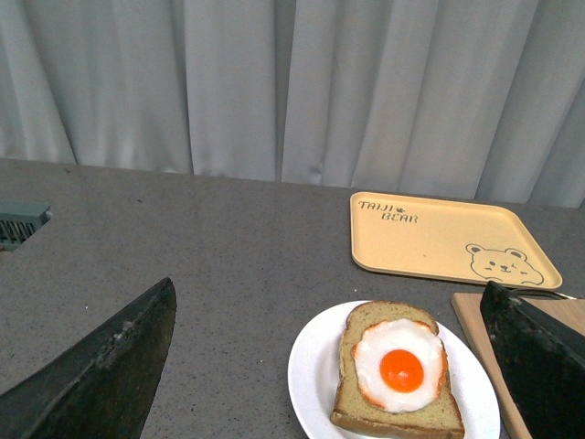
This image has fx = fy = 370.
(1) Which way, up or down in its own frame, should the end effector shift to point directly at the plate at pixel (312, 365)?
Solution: down
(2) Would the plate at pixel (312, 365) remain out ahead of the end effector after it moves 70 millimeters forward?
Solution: yes
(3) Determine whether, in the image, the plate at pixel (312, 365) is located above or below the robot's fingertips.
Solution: below
